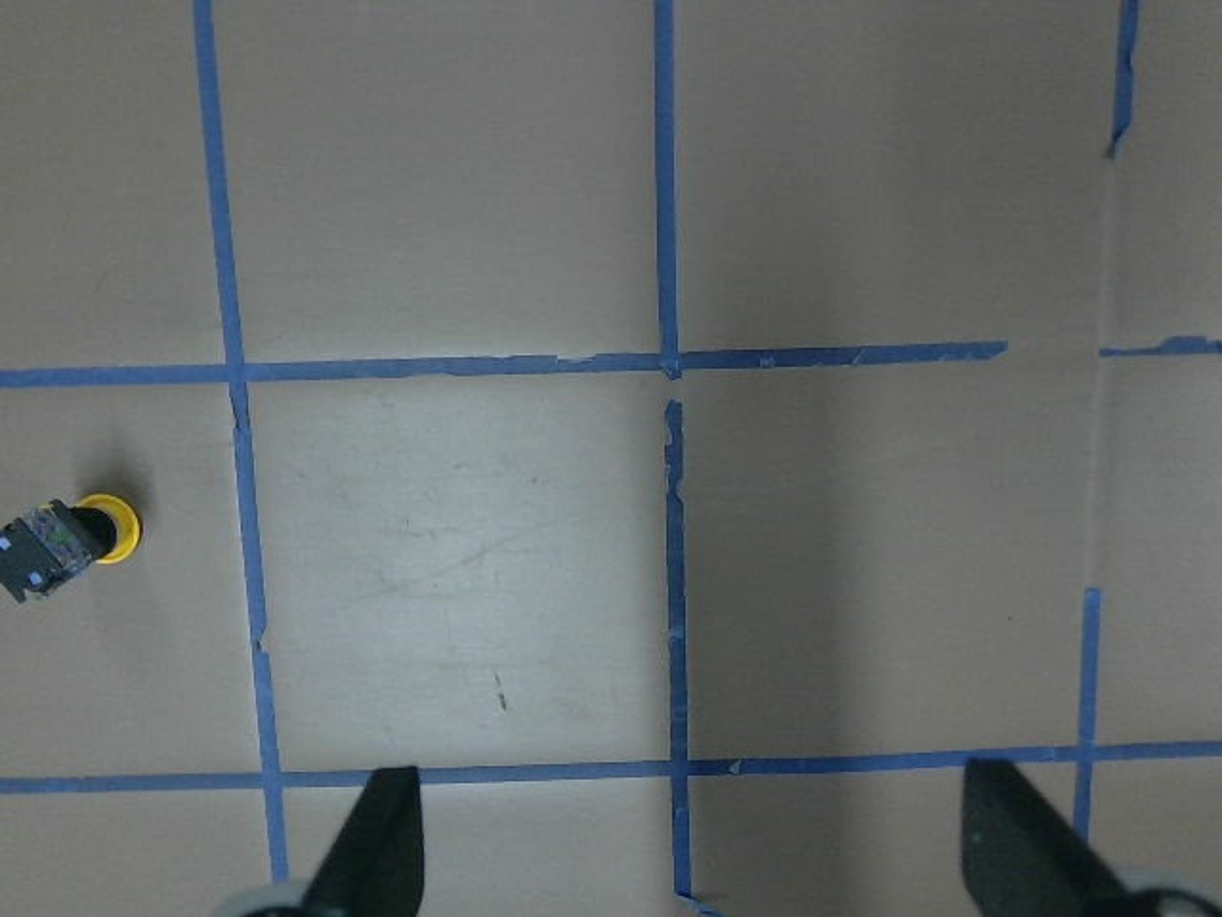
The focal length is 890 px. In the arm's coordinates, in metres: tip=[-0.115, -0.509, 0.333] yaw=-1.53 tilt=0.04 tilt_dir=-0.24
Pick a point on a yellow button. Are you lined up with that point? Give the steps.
Yellow button: pixel (128, 526)
Where the gripper would land: (636, 519)
Error right in the image ≈ -0.285 m
Error up in the image ≈ 0.004 m
Image right, in the arm's axes = (cos(yaw), sin(yaw)) = (cos(-1.53), sin(-1.53)) = (0.041, -0.999)
Image up, in the arm's axes = (-sin(yaw), cos(yaw)) = (0.999, 0.041)
Move = error right · image right + error up · image up = -0.285 · (0.041, -0.999) + 0.004 · (0.999, 0.041) = (-0.008, 0.285) m
Goal = tip + move = (-0.115, -0.509) + (-0.008, 0.285) = (-0.123, -0.224) m
Length of the move = √((-0.008)² + 0.285²) = 0.285 m
Lined up (within 0.02 m)? 0.285 ≥ 0.02, so no
